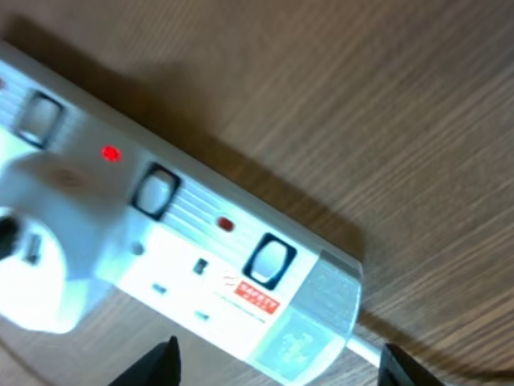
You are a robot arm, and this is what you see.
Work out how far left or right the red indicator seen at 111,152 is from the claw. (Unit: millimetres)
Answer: 67 millimetres to the left
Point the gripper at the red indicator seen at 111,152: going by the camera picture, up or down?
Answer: up
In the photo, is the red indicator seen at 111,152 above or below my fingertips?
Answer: above
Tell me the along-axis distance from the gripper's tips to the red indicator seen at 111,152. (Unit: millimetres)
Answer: about 84 millimetres
